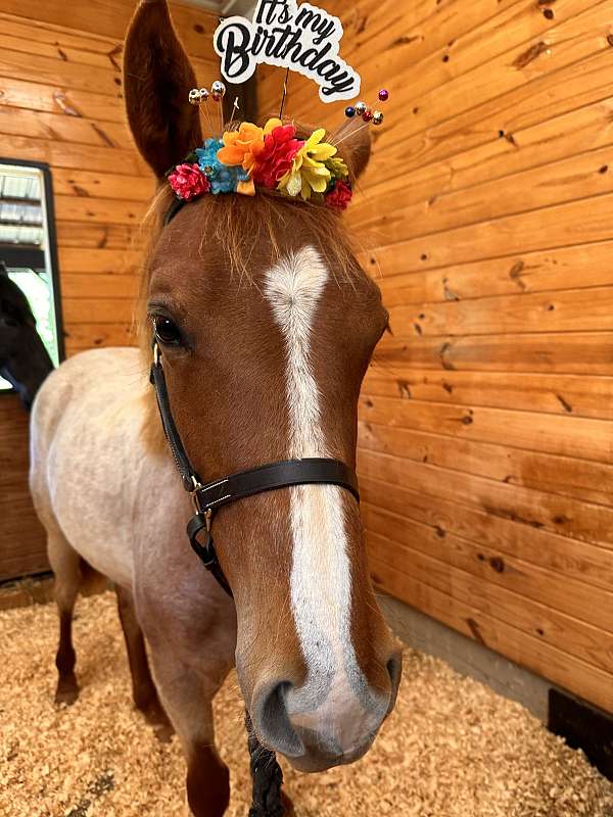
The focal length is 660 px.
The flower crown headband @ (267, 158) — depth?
71.2 centimeters
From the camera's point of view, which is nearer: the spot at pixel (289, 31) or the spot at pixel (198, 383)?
the spot at pixel (198, 383)
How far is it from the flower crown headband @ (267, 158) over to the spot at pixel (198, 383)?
25.7 centimeters
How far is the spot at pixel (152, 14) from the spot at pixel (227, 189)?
21.1 centimeters
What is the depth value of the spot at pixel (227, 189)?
72.4 centimeters
